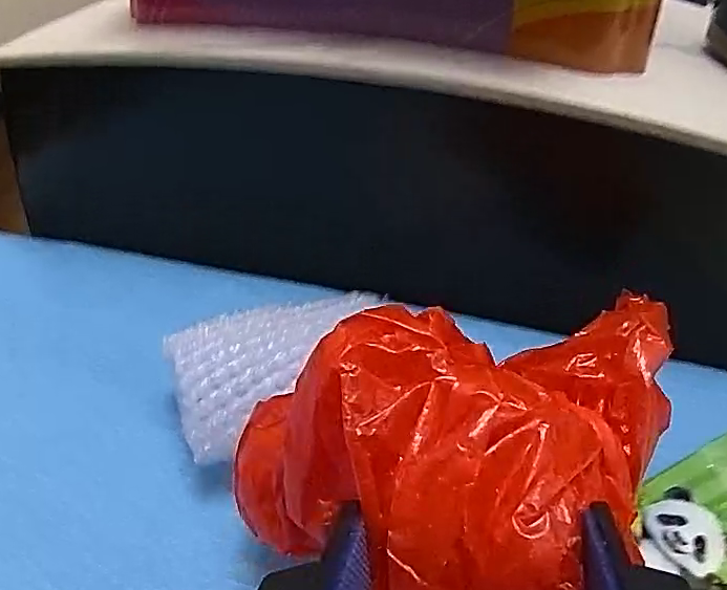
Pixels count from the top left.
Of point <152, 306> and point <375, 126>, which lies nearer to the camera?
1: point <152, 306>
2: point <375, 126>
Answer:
2
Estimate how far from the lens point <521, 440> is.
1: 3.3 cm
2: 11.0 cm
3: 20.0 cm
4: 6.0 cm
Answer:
2
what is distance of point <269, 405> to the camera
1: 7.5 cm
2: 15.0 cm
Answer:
2
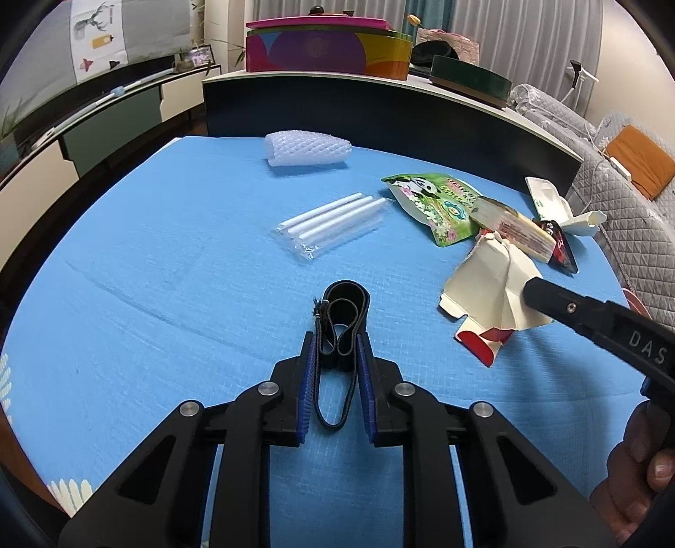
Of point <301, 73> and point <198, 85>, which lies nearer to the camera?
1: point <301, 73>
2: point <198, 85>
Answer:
1
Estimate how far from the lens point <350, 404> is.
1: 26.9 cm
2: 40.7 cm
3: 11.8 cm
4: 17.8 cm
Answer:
3
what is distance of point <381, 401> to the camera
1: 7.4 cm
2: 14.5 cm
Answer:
1
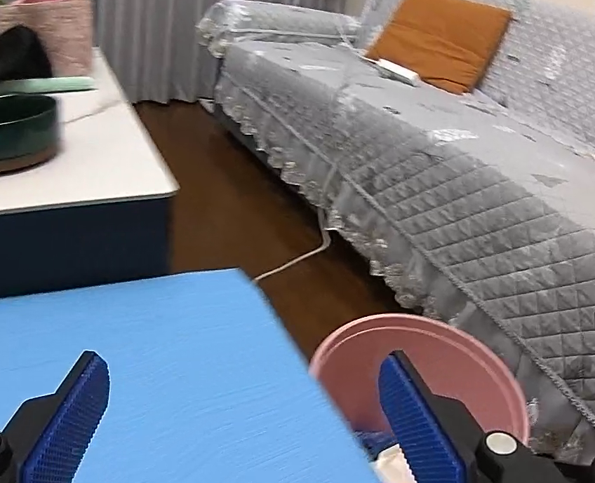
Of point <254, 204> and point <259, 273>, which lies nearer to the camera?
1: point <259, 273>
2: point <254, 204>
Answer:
1
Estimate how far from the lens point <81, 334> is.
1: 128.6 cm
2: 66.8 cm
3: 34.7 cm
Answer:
3
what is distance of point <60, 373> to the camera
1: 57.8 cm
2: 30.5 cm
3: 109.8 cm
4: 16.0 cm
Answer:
2
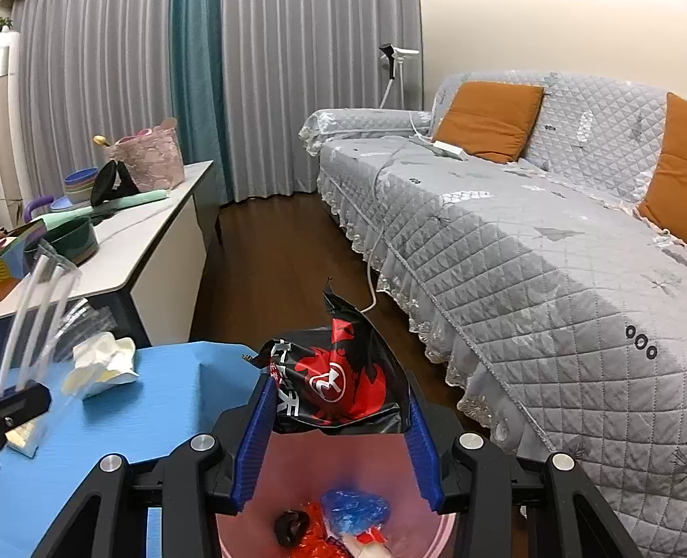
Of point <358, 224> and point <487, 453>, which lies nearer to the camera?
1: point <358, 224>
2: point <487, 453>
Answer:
2
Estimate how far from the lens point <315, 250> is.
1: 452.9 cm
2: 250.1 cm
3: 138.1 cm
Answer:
3
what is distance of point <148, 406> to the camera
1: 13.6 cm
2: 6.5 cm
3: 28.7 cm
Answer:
3
